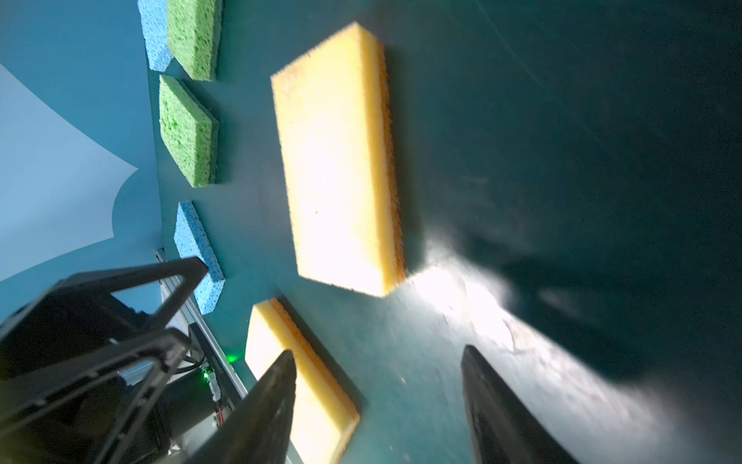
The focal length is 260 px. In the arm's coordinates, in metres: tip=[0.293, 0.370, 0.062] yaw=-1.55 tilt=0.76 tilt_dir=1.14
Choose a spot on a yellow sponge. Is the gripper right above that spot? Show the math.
Yellow sponge: at (331, 91)
Spot straight below the gripper: (432, 308)
Gap right in the picture ≈ -0.039 m
Gap up in the picture ≈ 0.097 m
Picture right, in the arm's axes = (cos(yaw), sin(yaw)) = (cos(-1.55), sin(-1.55)) = (0.021, -1.000)
Picture up, in the arm's axes = (-sin(yaw), cos(yaw)) = (1.000, 0.021)
Move = gap right · picture right + gap up · picture up = -0.039 · (0.021, -1.000) + 0.097 · (1.000, 0.021) = (0.096, 0.041) m
New position = tip + move = (0.293, 0.370) + (0.096, 0.041) = (0.389, 0.411) m
Length of the move = √(0.096² + 0.041²) = 0.104 m
Lined up (within 0.02 m)? 0.104 ≥ 0.02, so no
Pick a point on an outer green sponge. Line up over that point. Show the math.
Outer green sponge: at (189, 126)
Spot straight below the gripper: (432, 308)
Gap right in the picture ≈ -0.253 m
Gap up in the picture ≈ 0.103 m
Picture right, in the arm's axes = (cos(yaw), sin(yaw)) = (cos(-1.55), sin(-1.55)) = (0.021, -1.000)
Picture up, in the arm's axes = (-sin(yaw), cos(yaw)) = (1.000, 0.021)
Move = gap right · picture right + gap up · picture up = -0.253 · (0.021, -1.000) + 0.103 · (1.000, 0.021) = (0.098, 0.255) m
New position = tip + move = (0.293, 0.370) + (0.098, 0.255) = (0.391, 0.625) m
Length of the move = √(0.098² + 0.255²) = 0.273 m
Lined up to begin with (within 0.02 m)? 0.273 ≥ 0.02, so no
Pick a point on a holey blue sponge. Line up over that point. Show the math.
Holey blue sponge: at (191, 242)
Spot straight below the gripper: (432, 308)
Gap right in the picture ≈ -0.329 m
Gap up in the picture ≈ -0.021 m (as if seen from straight overhead; perspective puts the point's pixel above the landing spot)
Picture right, in the arm's axes = (cos(yaw), sin(yaw)) = (cos(-1.55), sin(-1.55)) = (0.021, -1.000)
Picture up, in the arm's axes = (-sin(yaw), cos(yaw)) = (1.000, 0.021)
Move = gap right · picture right + gap up · picture up = -0.329 · (0.021, -1.000) + (-0.021) · (1.000, 0.021) = (-0.028, 0.329) m
New position = tip + move = (0.293, 0.370) + (-0.028, 0.329) = (0.265, 0.699) m
Length of the move = √((-0.028)² + 0.329²) = 0.330 m
Lined up to begin with (within 0.02 m)? 0.330 ≥ 0.02, so no
